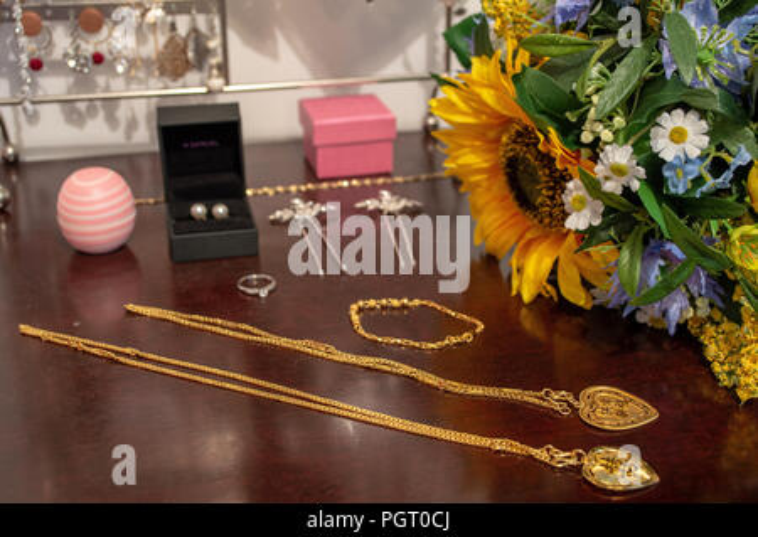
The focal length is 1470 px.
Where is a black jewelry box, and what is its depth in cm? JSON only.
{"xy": [204, 180], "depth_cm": 79.1}
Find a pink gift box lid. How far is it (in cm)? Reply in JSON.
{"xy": [346, 120], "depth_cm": 82.4}
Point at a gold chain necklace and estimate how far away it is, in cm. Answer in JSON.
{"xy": [590, 462], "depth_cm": 59.3}
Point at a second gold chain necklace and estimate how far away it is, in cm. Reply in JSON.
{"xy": [560, 401], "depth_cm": 62.9}
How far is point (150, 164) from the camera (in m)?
0.857
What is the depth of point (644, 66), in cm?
61.9
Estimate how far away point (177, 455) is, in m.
0.598
